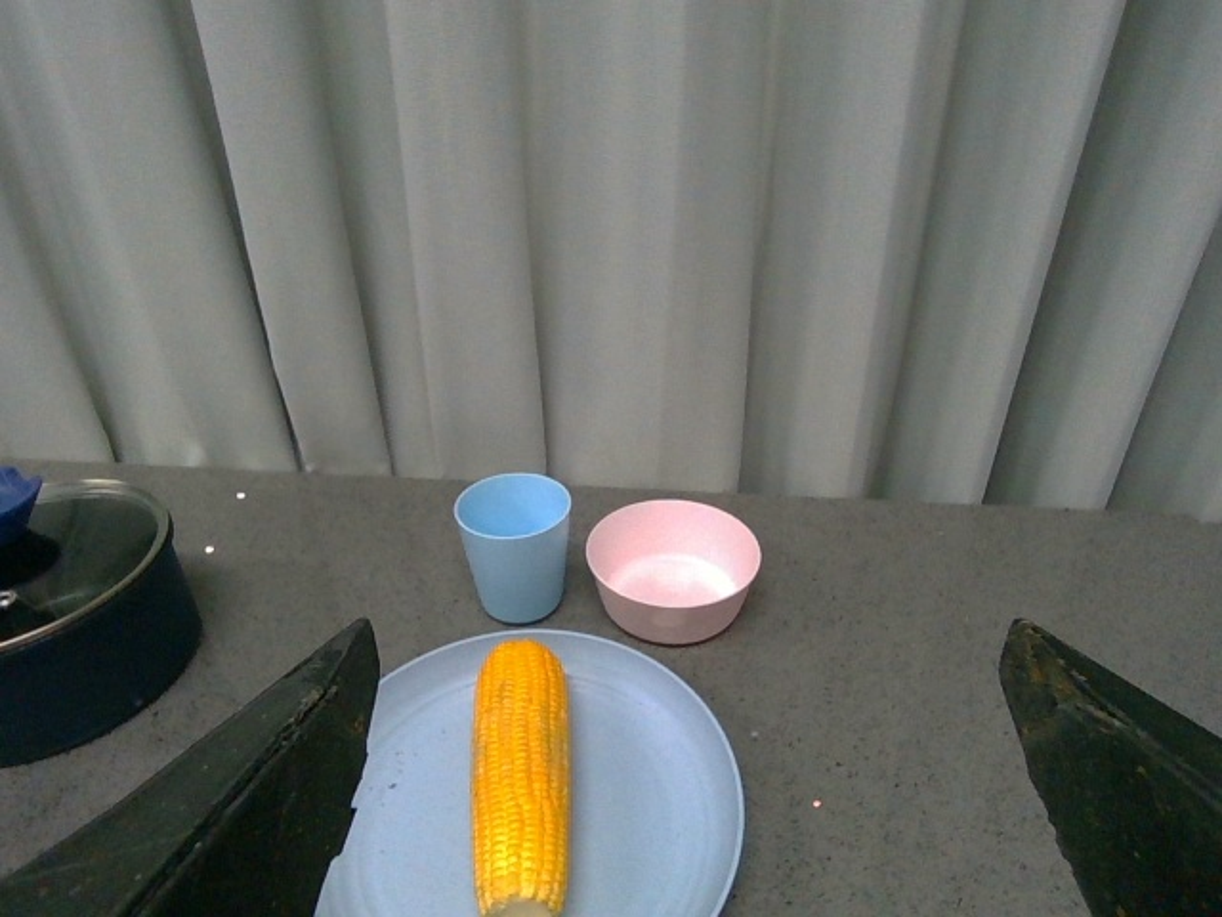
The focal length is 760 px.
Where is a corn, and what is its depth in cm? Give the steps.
Position in the image: (522, 770)
Opposite edges: (472, 777), (569, 777)
Apparent size = 569 - 472 = 97 px
Real size ~ 4.8 cm
Depth = focal length * real size / apparent size = 760 * 4.8 / 97 = 37.6 cm
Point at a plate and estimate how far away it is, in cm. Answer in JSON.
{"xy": [650, 803], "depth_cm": 39.9}
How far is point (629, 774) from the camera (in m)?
0.41
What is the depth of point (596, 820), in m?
0.39
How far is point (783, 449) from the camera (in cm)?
67.5
